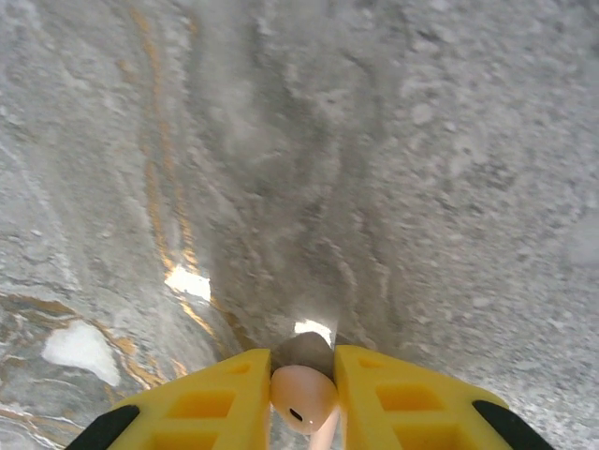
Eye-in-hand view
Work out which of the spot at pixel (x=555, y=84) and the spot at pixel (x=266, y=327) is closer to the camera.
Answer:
spot at pixel (x=555, y=84)
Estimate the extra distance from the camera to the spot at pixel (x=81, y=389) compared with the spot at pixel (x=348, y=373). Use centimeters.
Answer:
2.6
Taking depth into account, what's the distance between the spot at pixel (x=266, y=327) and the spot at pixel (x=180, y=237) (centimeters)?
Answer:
3.0
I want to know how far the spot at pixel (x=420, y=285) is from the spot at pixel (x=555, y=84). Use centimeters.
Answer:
4.8
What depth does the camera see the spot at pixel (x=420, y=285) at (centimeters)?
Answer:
8.5
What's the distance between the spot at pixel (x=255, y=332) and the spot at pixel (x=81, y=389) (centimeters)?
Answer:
5.5
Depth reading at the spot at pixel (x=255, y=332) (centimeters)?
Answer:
9.2
